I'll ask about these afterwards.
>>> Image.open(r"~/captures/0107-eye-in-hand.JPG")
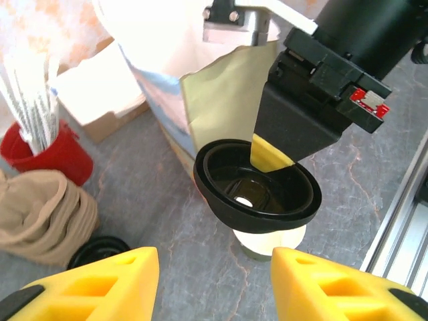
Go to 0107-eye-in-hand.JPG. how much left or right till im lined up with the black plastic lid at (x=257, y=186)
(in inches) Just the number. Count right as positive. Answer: 1.4
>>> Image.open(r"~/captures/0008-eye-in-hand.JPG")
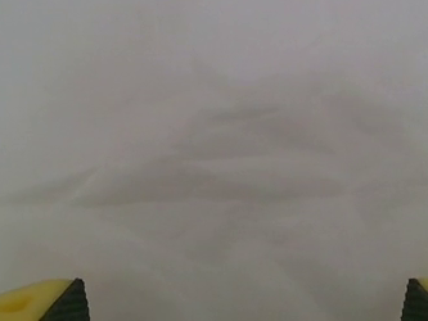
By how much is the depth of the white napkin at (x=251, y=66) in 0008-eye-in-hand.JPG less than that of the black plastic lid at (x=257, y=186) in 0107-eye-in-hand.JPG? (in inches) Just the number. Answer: 3.6
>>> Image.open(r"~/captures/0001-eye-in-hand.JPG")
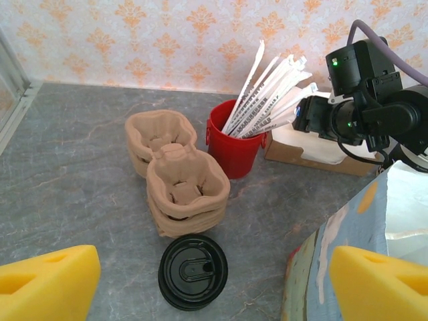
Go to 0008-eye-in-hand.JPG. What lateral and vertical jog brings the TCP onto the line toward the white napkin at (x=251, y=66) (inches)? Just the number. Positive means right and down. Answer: 0.1, -1.2
